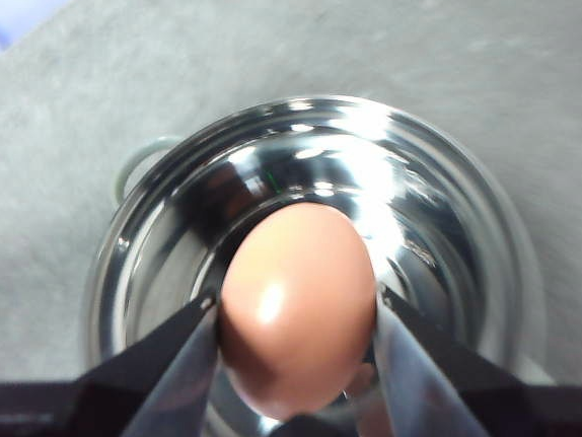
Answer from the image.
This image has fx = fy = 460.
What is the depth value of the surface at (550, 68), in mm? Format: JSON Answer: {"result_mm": 419}
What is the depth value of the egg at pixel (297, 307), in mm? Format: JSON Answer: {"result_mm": 108}
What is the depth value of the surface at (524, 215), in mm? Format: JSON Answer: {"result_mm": 365}
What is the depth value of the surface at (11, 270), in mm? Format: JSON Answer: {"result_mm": 450}
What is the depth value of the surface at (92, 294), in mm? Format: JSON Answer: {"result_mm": 269}
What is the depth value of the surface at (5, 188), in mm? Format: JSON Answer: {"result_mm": 500}
